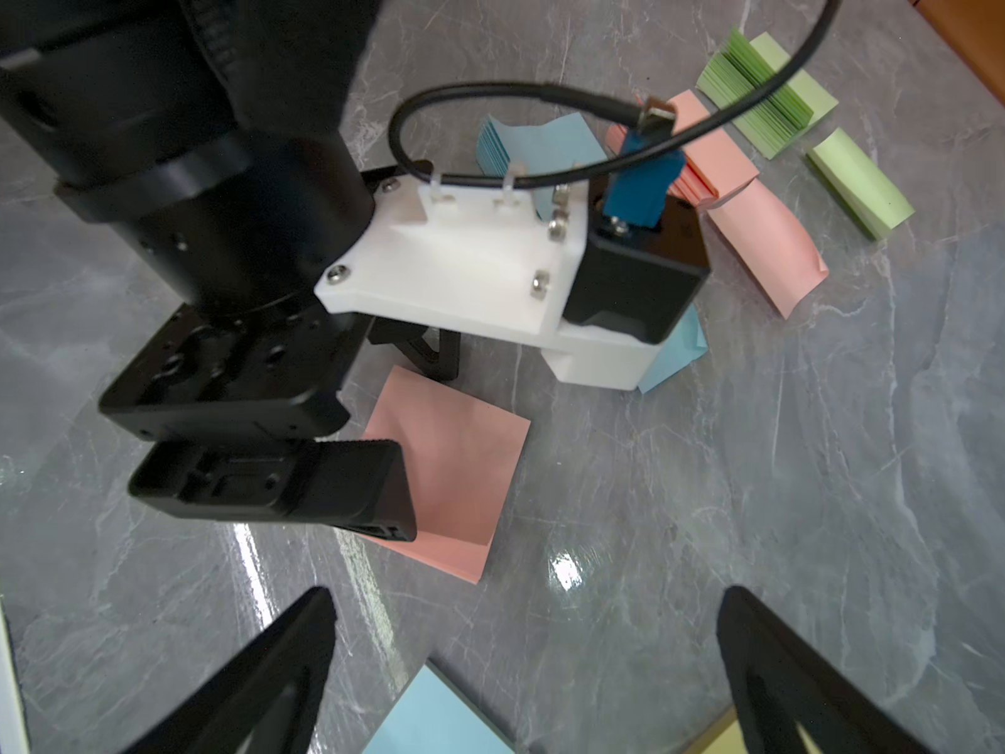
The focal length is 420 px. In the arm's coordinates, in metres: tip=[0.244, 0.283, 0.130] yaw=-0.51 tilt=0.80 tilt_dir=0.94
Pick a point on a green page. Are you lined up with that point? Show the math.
Green page: pixel (860, 181)
Where the gripper would land if lowered vertically: (500, 563)
Gap right in the picture ≈ 0.238 m
Gap up in the picture ≈ 0.225 m
Picture right, in the arm's axes = (cos(yaw), sin(yaw)) = (cos(-0.51), sin(-0.51)) = (0.873, -0.488)
Picture up, in the arm's axes = (-sin(yaw), cos(yaw)) = (0.488, 0.873)
Move = gap right × picture right + gap up × picture up = 0.238 × (0.873, -0.488) + 0.225 × (0.488, 0.873) = (0.318, 0.080) m
Target = tip + move = (0.244, 0.283) + (0.318, 0.080) = (0.562, 0.363) m
Distance to move = √(0.318² + 0.080²) = 0.328 m
Lined up (within 0.02 m)? 0.328 ≥ 0.02, so no
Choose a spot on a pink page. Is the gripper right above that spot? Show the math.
Pink page: pixel (755, 221)
Where the gripper would land if lowered vertically: (500, 563)
Gap right in the picture ≈ 0.164 m
Gap up in the picture ≈ 0.196 m
Picture right, in the arm's axes = (cos(yaw), sin(yaw)) = (cos(-0.51), sin(-0.51)) = (0.873, -0.488)
Picture up, in the arm's axes = (-sin(yaw), cos(yaw)) = (0.488, 0.873)
Move = gap right × picture right + gap up × picture up = 0.164 × (0.873, -0.488) + 0.196 × (0.488, 0.873) = (0.239, 0.091) m
Target = tip + move = (0.244, 0.283) + (0.239, 0.091) = (0.483, 0.374) m
Distance to move = √(0.239² + 0.091²) = 0.256 m
Lined up (within 0.02 m)? 0.256 ≥ 0.02, so no
